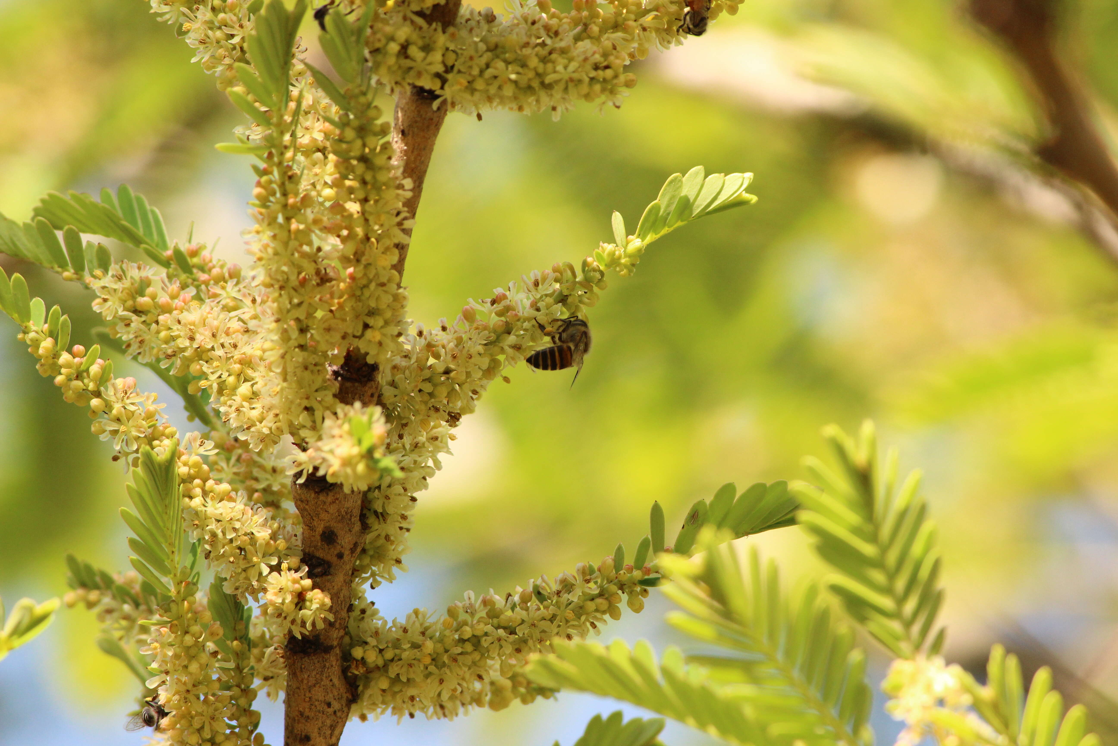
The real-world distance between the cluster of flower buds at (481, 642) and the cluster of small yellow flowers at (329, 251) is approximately 6.7 centimetres.
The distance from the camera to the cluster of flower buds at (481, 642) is 19.7 centimetres.
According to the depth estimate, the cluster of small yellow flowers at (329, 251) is 17.8 centimetres from the camera.
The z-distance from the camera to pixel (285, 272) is 17.4 centimetres.
